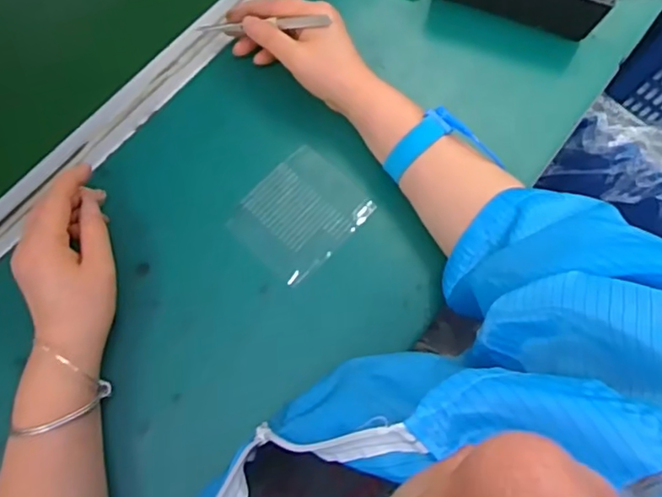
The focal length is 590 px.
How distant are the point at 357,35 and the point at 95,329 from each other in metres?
0.35

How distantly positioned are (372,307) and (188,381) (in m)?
0.16

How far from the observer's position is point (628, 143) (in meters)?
0.73

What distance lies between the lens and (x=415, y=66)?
56.3 cm

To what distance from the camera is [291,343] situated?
0.49m

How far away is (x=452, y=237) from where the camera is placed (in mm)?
490

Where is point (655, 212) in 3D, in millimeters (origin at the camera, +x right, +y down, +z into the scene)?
(402, -45, 735)

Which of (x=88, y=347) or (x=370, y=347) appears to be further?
(x=370, y=347)

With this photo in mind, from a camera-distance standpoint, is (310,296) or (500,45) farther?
(500,45)

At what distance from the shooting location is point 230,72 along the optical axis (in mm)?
539

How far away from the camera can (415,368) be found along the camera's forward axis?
1.144 ft

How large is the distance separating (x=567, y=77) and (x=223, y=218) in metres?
0.37

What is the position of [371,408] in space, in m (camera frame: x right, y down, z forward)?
(0.022, 0.086, 0.321)

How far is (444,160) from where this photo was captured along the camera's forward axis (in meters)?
0.49

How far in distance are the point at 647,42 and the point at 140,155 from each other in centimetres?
100.5

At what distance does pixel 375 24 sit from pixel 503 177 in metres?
0.20

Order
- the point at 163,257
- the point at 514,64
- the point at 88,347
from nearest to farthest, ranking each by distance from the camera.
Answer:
the point at 88,347
the point at 163,257
the point at 514,64

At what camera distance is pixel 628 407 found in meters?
0.22

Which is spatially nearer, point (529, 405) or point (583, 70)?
point (529, 405)

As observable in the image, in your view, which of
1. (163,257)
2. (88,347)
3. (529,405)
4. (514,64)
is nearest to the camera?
(529,405)

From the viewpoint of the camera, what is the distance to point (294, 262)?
501 mm

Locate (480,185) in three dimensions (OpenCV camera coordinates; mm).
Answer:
(122, -51, 484)

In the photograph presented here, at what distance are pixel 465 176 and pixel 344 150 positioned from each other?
0.361ft
